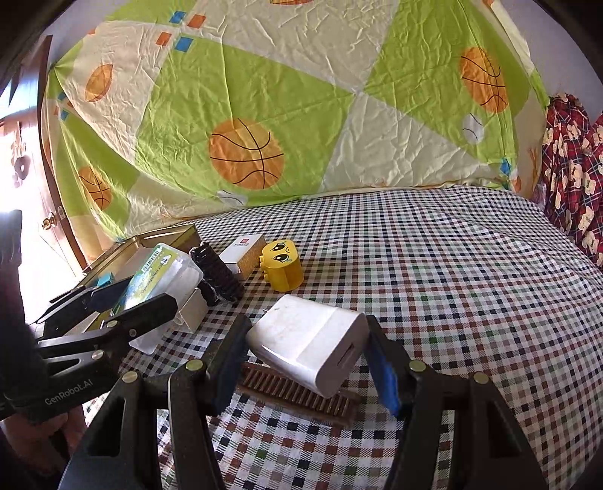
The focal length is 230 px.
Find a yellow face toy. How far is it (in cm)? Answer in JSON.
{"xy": [282, 266], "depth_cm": 22.6}
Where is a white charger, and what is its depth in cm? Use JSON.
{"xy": [307, 343], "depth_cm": 8.7}
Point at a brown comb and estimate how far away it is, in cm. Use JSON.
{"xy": [297, 396], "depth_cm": 12.6}
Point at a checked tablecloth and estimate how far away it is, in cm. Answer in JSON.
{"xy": [452, 283], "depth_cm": 19.6}
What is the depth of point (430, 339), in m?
0.153
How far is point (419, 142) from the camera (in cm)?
36.8
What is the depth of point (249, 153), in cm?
41.3
